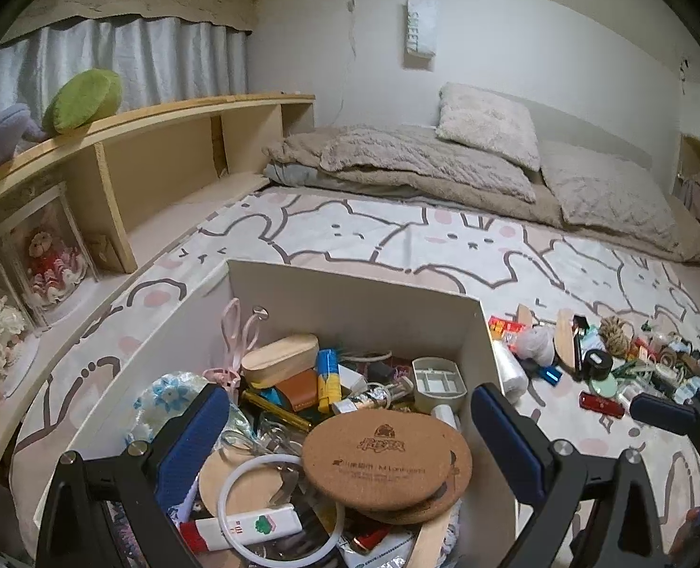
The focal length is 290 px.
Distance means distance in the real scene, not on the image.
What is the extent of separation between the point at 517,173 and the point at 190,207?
39.24 inches

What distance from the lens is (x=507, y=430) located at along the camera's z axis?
2.93 inches

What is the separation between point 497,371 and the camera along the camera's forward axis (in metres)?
0.182

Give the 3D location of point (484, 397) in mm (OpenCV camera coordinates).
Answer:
(50, 41, 93)

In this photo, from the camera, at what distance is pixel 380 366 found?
0.899 ft

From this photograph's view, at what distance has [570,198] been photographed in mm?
719

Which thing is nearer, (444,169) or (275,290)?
(275,290)

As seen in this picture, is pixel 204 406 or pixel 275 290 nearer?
pixel 204 406

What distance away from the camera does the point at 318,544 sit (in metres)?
0.126

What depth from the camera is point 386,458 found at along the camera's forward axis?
15.7 cm

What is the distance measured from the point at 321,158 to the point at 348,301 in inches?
26.66

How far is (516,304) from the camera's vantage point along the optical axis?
0.438 meters

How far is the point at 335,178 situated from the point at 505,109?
0.691 meters

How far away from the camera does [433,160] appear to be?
2.584ft

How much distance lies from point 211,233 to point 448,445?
0.594m

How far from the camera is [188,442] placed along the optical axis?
7.0 centimetres

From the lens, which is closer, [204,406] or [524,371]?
[204,406]

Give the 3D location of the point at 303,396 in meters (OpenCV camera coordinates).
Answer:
(-0.043, 0.102, 0.249)

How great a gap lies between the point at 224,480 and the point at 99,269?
0.505m

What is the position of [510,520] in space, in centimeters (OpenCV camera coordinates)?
(8.6, 12.2, 9.6)

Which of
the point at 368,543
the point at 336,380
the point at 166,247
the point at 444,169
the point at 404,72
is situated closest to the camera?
the point at 368,543

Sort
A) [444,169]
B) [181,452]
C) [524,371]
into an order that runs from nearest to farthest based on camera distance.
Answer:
[181,452] < [524,371] < [444,169]

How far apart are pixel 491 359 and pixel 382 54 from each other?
1.259 meters
